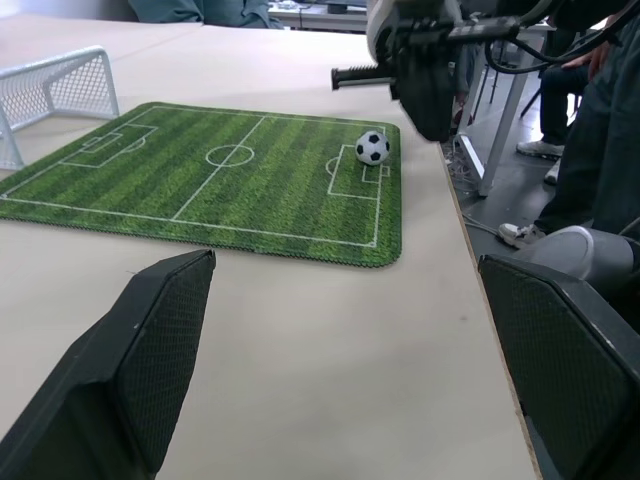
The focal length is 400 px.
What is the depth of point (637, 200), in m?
0.88
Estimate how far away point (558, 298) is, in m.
0.07
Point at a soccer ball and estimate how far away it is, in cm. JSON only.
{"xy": [372, 145], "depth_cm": 26.1}
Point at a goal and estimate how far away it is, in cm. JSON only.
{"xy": [65, 94], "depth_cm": 34.4}
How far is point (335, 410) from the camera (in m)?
0.13
